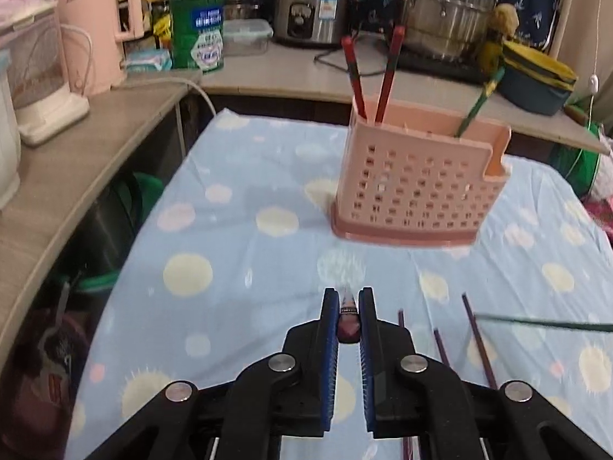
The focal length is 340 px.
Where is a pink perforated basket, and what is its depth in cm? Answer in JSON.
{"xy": [419, 188], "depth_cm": 33.9}
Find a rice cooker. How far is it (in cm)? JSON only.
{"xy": [315, 5], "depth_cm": 77.8}
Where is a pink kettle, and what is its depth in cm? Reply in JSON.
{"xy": [98, 29], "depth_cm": 43.6}
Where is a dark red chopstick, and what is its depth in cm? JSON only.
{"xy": [349, 329], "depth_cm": 11.4}
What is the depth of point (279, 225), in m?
0.376
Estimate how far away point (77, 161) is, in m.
0.350
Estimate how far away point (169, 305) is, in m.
0.279
